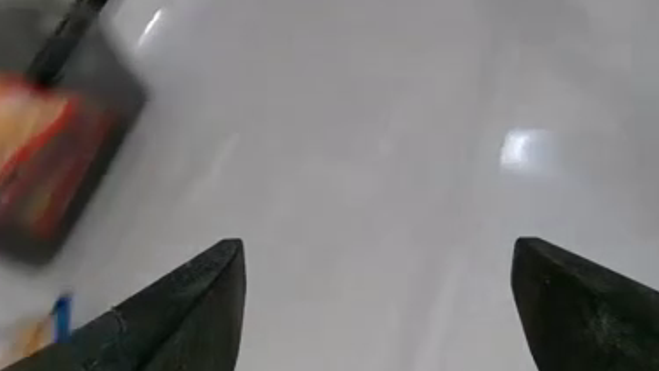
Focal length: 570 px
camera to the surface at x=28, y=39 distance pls About 0.479 m.
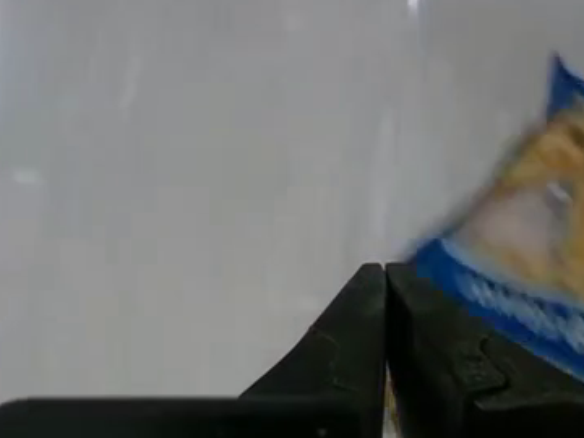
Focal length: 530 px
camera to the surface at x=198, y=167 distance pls About 0.203 m.
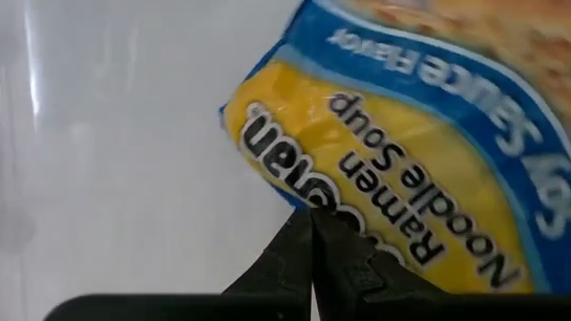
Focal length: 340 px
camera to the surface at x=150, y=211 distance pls About 0.152 m.
